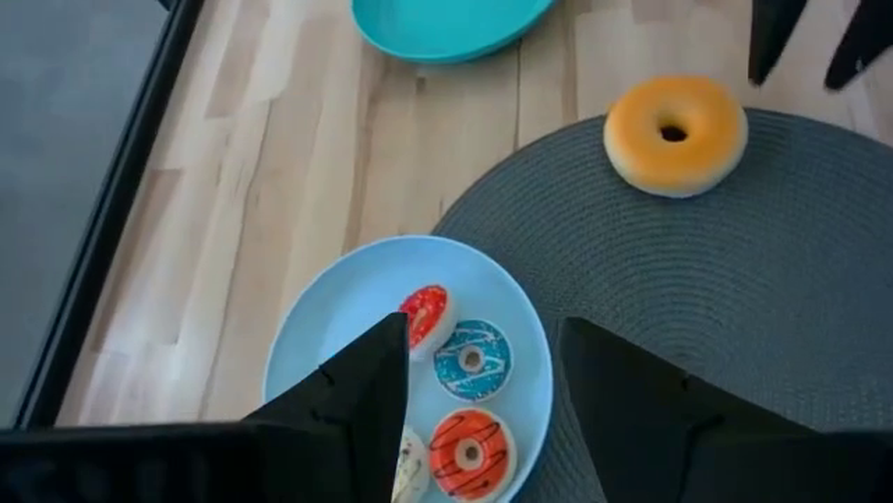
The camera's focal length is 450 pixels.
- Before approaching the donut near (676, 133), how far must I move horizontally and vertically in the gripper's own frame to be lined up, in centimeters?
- It's 13.2 cm right and 3.1 cm up.
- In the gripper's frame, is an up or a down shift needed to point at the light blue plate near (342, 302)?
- It's down.
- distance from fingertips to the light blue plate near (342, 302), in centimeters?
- About 22.3 cm straight-line.
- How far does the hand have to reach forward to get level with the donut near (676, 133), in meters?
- Approximately 0.198 m.
